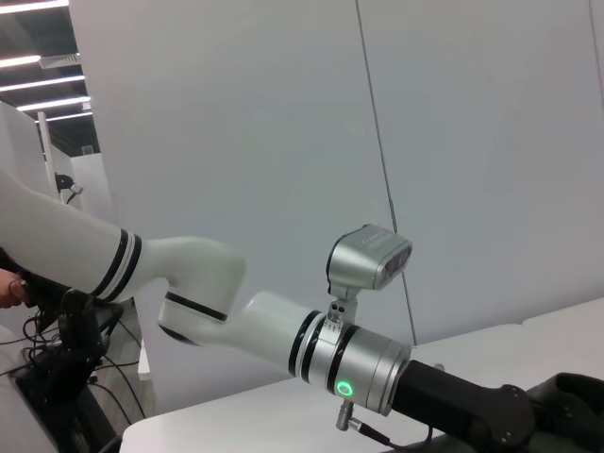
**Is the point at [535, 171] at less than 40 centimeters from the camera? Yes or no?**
No.

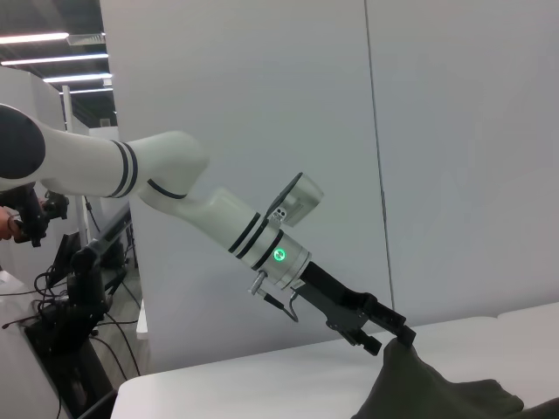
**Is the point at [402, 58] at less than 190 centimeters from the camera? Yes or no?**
Yes.

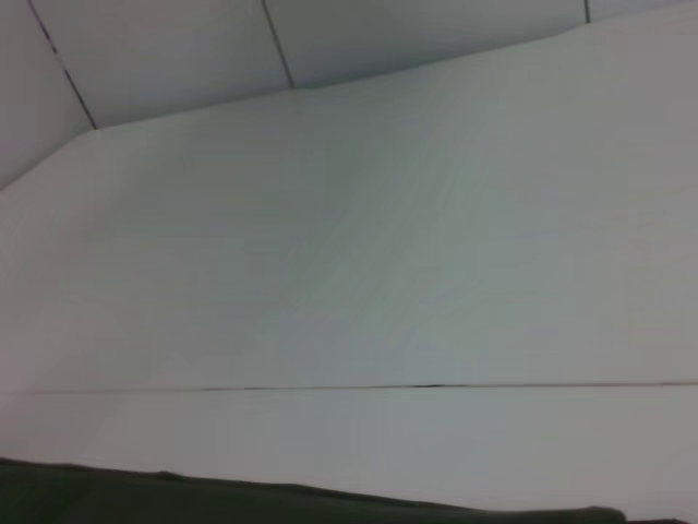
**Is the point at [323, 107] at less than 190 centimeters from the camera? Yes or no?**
Yes.

